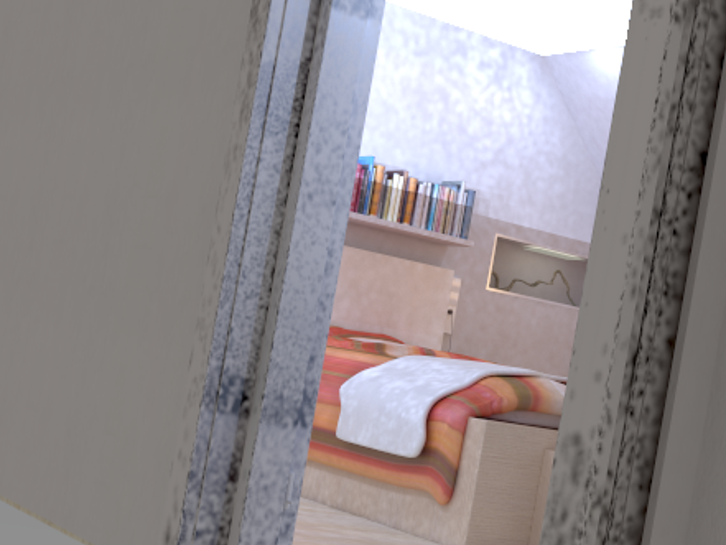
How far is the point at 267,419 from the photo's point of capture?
2.34 m

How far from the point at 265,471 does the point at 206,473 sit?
0.09m

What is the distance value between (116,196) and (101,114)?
0.26m

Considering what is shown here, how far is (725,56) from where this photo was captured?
1.62 metres

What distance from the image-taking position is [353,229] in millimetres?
7161

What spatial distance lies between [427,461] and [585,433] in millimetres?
2529

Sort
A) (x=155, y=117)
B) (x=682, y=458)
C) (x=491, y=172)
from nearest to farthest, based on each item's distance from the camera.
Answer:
(x=682, y=458) < (x=155, y=117) < (x=491, y=172)

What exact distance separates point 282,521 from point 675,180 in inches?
40.5

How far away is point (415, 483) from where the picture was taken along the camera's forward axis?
13.3ft

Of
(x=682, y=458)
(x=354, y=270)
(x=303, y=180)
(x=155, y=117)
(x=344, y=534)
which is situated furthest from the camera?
(x=354, y=270)

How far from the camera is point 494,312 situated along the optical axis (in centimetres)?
761

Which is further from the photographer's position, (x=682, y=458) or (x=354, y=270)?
(x=354, y=270)

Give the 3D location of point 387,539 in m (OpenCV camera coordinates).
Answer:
(0.07, 0.71, 3.88)

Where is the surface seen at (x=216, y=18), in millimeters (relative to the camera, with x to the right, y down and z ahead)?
(-287, -499, 2968)

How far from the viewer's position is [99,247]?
3.30 meters

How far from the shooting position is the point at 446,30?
7.40 meters

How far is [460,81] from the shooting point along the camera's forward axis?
7.45 metres

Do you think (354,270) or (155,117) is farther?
(354,270)

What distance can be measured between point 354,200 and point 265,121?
457cm

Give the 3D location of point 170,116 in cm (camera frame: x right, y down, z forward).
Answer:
(-39, -32, 308)

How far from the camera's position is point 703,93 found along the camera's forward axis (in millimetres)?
1634

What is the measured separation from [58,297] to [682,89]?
2.14m
